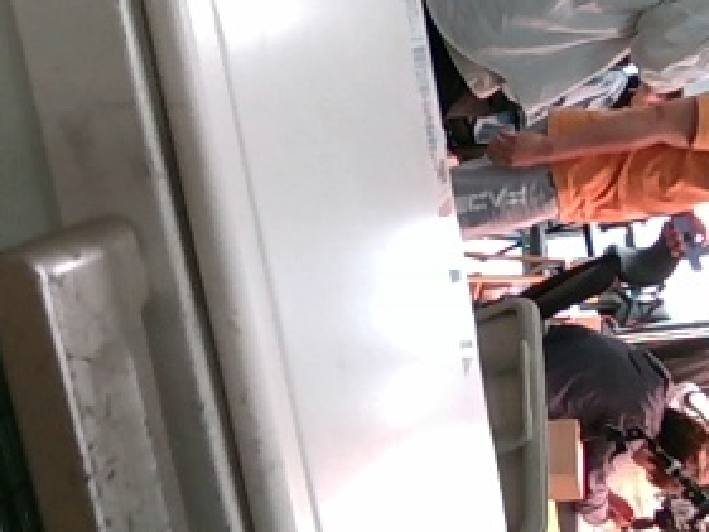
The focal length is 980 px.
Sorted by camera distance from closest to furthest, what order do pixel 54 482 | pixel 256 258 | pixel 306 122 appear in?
1. pixel 54 482
2. pixel 256 258
3. pixel 306 122

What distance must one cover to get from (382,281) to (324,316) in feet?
0.149

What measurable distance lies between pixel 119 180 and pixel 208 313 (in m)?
0.027

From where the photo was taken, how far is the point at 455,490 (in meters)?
0.296

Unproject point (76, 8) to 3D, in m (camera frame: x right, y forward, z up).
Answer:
(-0.045, 0.155, 0.042)

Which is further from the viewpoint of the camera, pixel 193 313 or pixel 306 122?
pixel 306 122

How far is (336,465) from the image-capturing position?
0.198m

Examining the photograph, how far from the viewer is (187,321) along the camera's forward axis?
16.2 cm

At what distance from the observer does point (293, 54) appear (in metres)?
0.198

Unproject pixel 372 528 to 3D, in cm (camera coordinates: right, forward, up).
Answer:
(0.4, 21.6, -5.8)

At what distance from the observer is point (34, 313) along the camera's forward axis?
141mm

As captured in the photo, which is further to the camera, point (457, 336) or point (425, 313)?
point (457, 336)

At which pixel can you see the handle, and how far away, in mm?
(76, 402), 143 mm

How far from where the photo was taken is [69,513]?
0.147 m

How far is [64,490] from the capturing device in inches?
5.75

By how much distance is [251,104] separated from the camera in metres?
0.173
